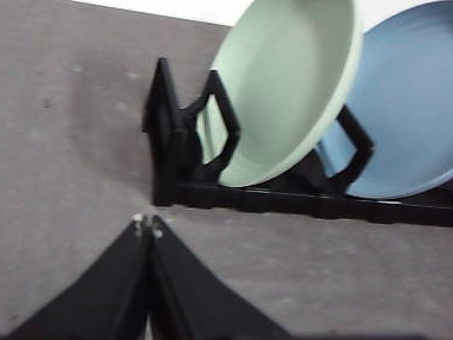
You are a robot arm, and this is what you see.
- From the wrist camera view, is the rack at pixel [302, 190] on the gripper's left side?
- no
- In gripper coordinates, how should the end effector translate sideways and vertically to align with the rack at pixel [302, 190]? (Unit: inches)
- right: 5.4 in / down: 5.8 in
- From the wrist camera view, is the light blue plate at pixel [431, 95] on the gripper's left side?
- no
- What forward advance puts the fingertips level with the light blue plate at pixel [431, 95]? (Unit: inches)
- 13.7 in
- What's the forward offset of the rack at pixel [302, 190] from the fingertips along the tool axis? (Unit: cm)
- 31.0 cm
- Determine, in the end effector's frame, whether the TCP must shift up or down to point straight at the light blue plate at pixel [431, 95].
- down
